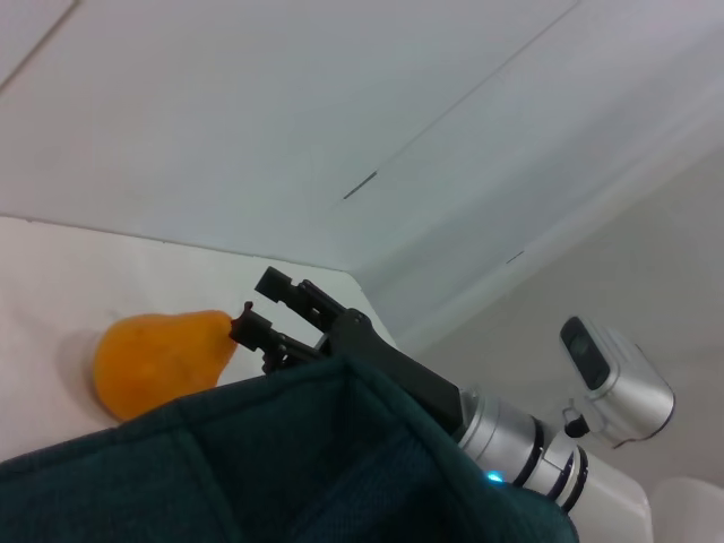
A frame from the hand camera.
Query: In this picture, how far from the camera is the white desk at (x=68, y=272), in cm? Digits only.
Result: 45.3
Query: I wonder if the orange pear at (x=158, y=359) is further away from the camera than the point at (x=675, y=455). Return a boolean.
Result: false
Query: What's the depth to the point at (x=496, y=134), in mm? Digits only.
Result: 738
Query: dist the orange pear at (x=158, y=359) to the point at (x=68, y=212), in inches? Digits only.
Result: 5.7
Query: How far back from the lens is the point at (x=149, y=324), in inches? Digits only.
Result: 15.9
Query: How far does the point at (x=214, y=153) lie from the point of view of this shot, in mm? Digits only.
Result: 494
